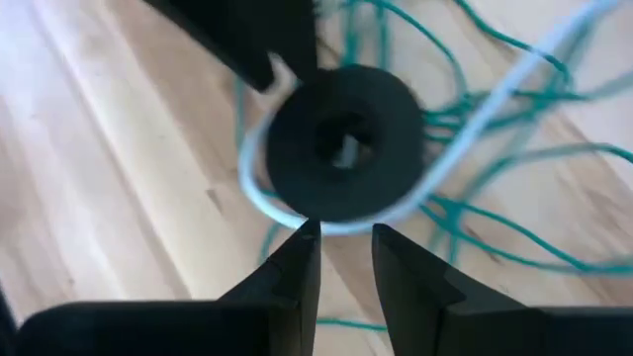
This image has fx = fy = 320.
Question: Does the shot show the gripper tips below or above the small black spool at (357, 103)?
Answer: Below.

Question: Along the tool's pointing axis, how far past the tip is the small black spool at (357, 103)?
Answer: 4.0 centimetres.

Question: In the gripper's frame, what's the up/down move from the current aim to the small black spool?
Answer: Up 3.9 centimetres.

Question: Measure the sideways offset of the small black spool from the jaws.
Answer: Right 0.6 centimetres.

